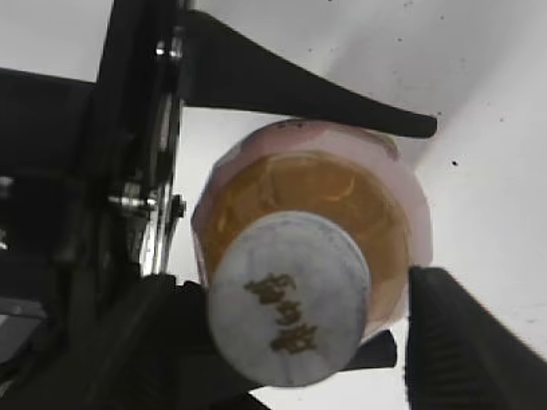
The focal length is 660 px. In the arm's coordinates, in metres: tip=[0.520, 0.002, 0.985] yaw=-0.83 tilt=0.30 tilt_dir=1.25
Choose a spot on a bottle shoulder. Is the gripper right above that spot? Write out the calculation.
Bottle shoulder: pixel (323, 188)
Going straight down, the gripper lands at: (293, 320)
Offset right in the picture ≈ 0.003 m
Offset up in the picture ≈ 0.019 m
Picture right, in the arm's axes = (cos(yaw), sin(yaw)) = (cos(-0.83), sin(-0.83)) = (0.675, -0.738)
Picture up, in the arm's axes = (-sin(yaw), cos(yaw)) = (0.738, 0.675)
Move = offset right × picture right + offset up × picture up = 0.003 × (0.675, -0.738) + 0.019 × (0.738, 0.675) = (0.016, 0.011) m
New position = tip + move = (0.520, 0.002) + (0.016, 0.011) = (0.536, 0.013) m
Distance to move = √(0.016² + 0.011²) = 0.019 m
Lined up (within 0.02 m)? 0.019 < 0.02, so yes
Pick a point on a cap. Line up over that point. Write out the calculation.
Cap: pixel (286, 300)
Going straight down, the gripper lands at: (293, 320)
Offset right in the picture ≈ 0.000 m
Offset up in the picture ≈ 0.006 m
Picture right, in the arm's axes = (cos(yaw), sin(yaw)) = (cos(-0.83), sin(-0.83)) = (0.675, -0.738)
Picture up, in the arm's axes = (-sin(yaw), cos(yaw)) = (0.738, 0.675)
Move = offset right × picture right + offset up × picture up = 0.000 × (0.675, -0.738) + 0.006 × (0.738, 0.675) = (0.004, 0.004) m
New position = tip + move = (0.520, 0.002) + (0.004, 0.004) = (0.524, 0.006) m
Distance to move = √(0.004² + 0.004²) = 0.006 m
Lined up already (within 0.02 m)? 0.006 < 0.02, so yes
